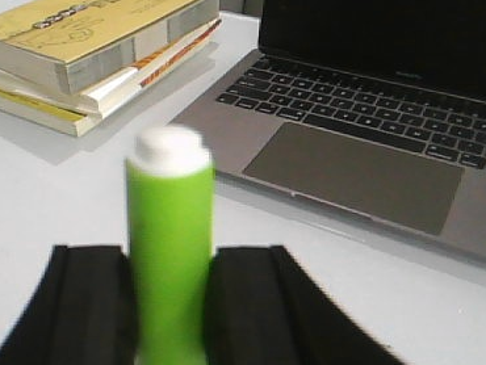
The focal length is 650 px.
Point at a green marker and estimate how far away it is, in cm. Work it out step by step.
Pixel: (170, 163)
Opposite edges: (135, 288), (204, 288)
Span in pixels = 204 - 135 = 69 px
True span ≈ 1.1 cm
Distance from the camera = focal length * true span / span in pixels = 650 * 1.1 / 69 = 10.4 cm
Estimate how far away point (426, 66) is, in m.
0.598
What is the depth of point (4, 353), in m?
0.084
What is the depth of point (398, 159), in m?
0.496
